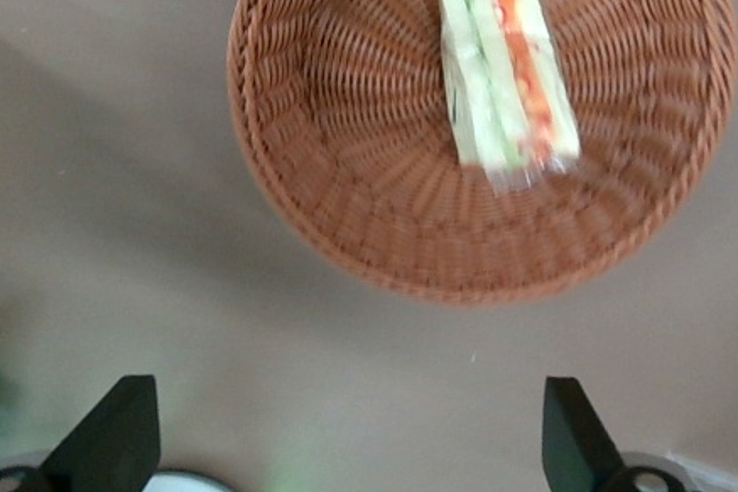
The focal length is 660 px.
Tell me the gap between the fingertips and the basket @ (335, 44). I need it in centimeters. Right now, the basket is 29.3 centimetres from the gripper tips.
